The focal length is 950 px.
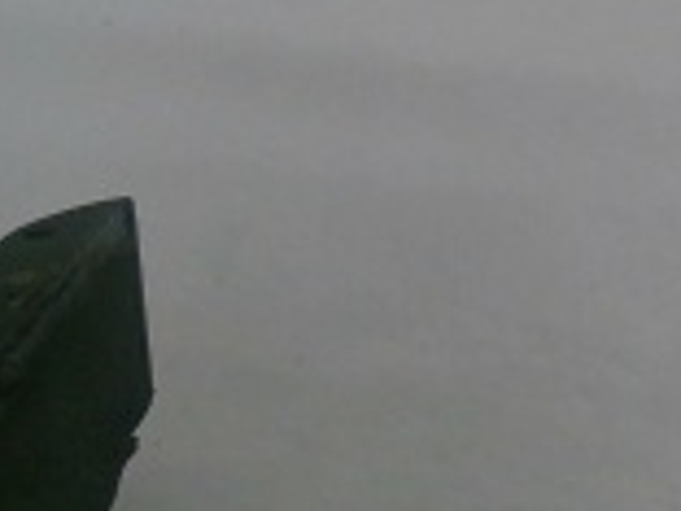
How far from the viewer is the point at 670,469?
0.450ft

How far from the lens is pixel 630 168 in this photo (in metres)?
0.164

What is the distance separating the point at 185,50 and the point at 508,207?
6.3 cm

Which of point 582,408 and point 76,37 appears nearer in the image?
point 582,408

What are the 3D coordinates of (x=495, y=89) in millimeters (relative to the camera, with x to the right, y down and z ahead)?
(29, -30, 171)

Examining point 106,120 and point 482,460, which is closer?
point 482,460

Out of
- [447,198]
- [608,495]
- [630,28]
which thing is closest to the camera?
[608,495]

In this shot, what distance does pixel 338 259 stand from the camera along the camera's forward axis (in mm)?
150

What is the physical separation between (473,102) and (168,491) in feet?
0.278

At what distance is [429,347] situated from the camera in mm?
144

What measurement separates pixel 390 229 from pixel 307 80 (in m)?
0.033

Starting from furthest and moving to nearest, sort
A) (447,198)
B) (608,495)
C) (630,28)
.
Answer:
(630,28), (447,198), (608,495)

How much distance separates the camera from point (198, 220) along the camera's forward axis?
15.1cm

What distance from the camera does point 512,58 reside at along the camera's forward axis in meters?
0.175

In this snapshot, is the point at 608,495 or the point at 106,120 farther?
the point at 106,120

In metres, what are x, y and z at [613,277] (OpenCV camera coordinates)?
(0.045, 0.004, 0.153)

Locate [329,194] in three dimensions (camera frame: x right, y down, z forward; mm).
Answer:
(-1, -10, 156)

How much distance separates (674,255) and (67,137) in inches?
4.02

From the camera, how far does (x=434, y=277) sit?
150 millimetres

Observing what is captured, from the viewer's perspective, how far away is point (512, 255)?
15.3cm

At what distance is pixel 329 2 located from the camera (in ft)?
0.581

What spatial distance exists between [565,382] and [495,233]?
28 millimetres

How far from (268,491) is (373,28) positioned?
8.8 centimetres
